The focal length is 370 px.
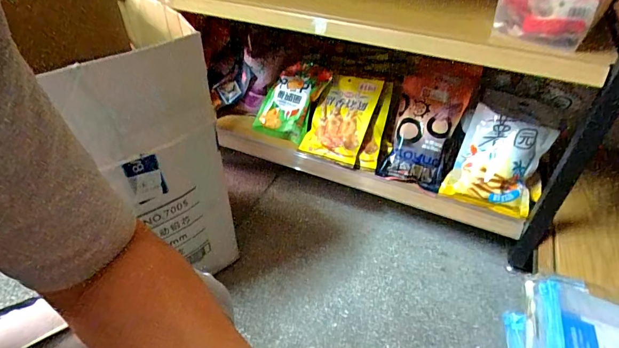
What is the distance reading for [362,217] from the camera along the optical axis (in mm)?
899

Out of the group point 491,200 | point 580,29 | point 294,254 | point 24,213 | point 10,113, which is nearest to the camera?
point 10,113

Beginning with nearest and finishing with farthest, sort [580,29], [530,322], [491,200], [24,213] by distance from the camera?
[24,213]
[530,322]
[580,29]
[491,200]

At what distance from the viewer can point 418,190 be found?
0.811m

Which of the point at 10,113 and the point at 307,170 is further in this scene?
the point at 307,170

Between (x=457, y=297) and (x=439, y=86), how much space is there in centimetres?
45.3

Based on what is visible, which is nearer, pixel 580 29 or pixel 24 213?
pixel 24 213

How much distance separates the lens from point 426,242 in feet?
2.795

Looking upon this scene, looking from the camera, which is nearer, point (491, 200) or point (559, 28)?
point (559, 28)

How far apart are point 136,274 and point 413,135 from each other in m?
0.707

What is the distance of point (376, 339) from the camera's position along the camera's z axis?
0.684 metres

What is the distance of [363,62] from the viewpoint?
3.162 feet

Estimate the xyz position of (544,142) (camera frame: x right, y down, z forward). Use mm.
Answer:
(479, -64, 754)

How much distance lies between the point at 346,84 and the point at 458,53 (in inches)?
13.77

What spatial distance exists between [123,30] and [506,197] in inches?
33.23

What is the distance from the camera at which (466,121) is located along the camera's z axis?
817mm

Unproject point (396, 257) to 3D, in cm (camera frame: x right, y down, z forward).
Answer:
(19.4, 18.6, 82.0)

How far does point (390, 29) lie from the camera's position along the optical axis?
0.623m

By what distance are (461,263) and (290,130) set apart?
0.499 meters

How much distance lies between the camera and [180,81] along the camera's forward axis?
19.44 inches

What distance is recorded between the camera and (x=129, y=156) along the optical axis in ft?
1.622

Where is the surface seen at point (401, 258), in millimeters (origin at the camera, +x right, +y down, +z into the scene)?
(205, 188, 820)

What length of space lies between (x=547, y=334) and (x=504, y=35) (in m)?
0.471
